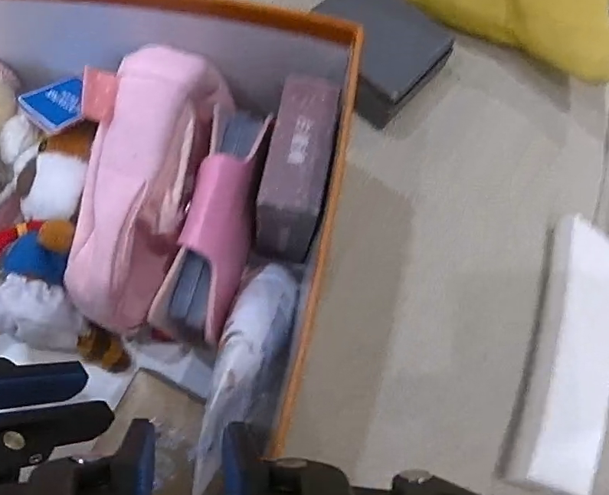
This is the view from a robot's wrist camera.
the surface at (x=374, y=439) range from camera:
28.7 centimeters
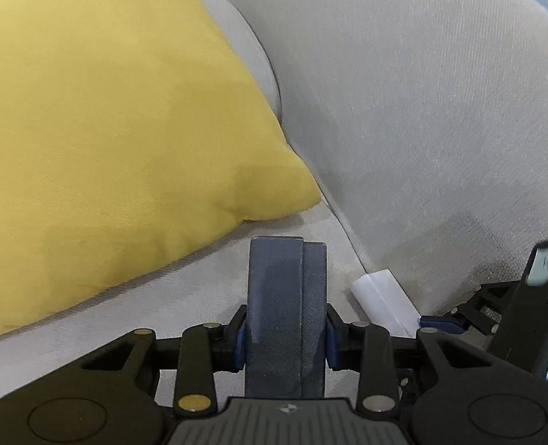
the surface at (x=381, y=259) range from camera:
28.9 centimeters
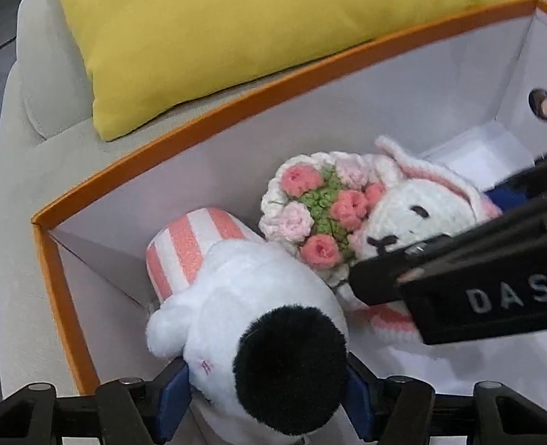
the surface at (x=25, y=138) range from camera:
41.5 centimeters
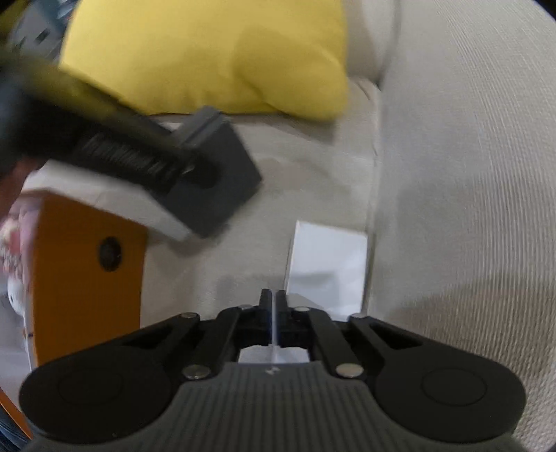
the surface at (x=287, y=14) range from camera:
18.0 centimeters
